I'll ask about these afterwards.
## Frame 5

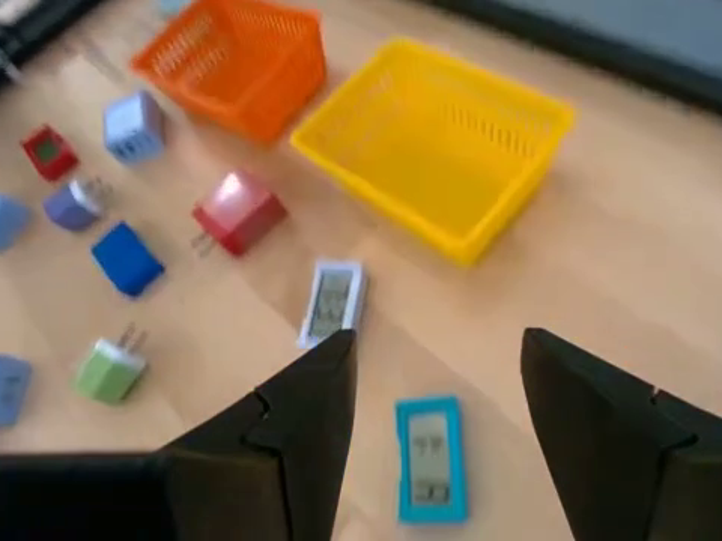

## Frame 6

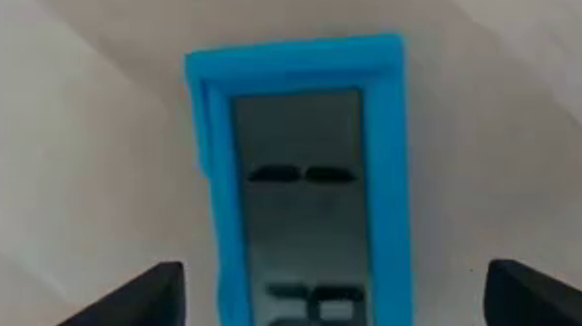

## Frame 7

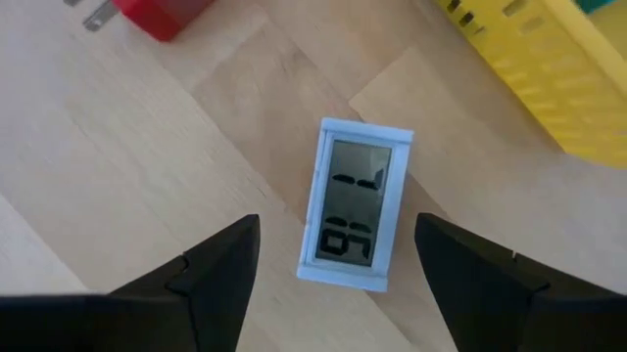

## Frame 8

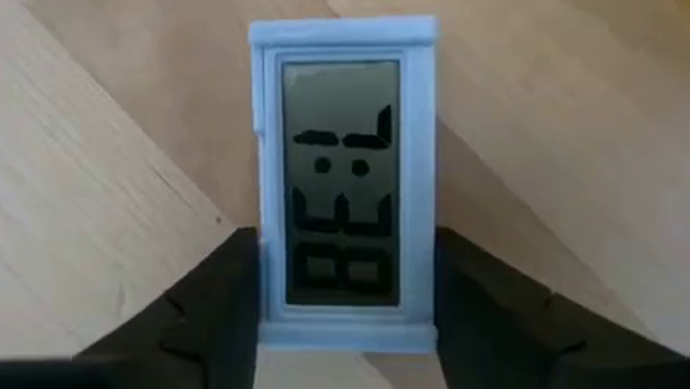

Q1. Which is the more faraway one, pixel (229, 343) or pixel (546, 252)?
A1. pixel (546, 252)

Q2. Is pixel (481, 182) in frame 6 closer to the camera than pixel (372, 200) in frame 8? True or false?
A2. false

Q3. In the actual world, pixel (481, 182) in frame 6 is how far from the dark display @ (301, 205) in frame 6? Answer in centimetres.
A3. 3.5

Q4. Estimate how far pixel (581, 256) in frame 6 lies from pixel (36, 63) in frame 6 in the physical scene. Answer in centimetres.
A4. 10.8

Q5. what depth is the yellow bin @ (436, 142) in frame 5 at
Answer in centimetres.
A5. 36.5

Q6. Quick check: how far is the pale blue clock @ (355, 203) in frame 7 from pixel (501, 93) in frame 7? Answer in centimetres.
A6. 7.6

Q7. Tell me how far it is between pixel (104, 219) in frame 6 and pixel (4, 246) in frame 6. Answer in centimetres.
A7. 2.1

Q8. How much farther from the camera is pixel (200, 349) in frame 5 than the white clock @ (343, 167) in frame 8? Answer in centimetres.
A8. 26.0

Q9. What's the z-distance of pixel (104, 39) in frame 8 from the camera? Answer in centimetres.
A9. 10.1

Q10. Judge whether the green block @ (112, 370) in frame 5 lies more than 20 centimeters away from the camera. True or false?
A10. true

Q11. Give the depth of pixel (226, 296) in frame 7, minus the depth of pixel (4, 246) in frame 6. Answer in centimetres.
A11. -4.7

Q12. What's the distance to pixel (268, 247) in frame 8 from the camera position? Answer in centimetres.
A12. 9.1

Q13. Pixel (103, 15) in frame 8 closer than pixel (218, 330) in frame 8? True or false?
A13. false

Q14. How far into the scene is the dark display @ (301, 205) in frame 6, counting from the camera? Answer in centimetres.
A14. 10.7

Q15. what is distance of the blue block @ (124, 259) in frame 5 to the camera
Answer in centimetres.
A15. 39.0

